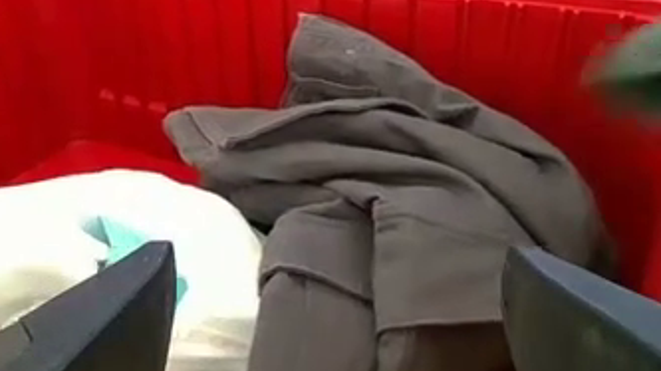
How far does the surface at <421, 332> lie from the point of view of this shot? 275 mm or so.
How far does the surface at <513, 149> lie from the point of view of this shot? 360 mm or so.
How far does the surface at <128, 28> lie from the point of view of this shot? 529 mm or so.
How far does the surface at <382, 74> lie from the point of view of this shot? 394 mm or so.
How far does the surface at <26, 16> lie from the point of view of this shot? 539 mm or so.
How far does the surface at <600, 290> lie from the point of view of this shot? 90 mm or so.
